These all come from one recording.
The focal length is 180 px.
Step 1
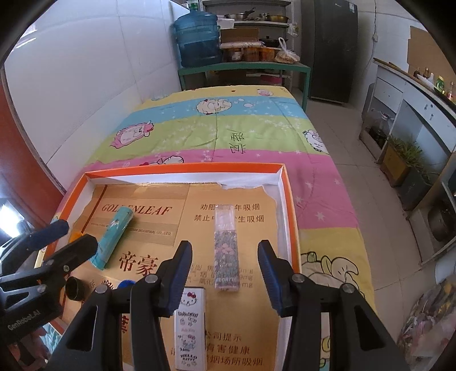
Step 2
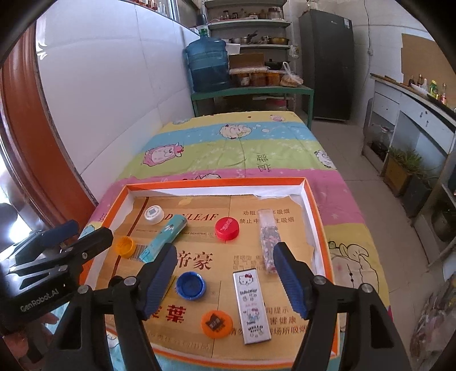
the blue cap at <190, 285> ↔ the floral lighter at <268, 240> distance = 9.9cm
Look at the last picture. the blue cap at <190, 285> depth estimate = 17.1cm
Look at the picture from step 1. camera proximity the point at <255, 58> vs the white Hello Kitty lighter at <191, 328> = the white Hello Kitty lighter at <191, 328>
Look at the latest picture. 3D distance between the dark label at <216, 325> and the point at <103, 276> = 17.4cm
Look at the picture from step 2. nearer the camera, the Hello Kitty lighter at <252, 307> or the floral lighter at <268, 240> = the Hello Kitty lighter
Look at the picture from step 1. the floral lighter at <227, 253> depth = 13.9cm
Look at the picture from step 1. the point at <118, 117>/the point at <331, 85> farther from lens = the point at <331, 85>
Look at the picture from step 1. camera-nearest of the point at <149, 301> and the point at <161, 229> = the point at <149, 301>
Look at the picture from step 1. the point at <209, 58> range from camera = 80.4cm
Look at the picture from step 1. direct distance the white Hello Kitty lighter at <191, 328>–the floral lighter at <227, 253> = 7.1cm
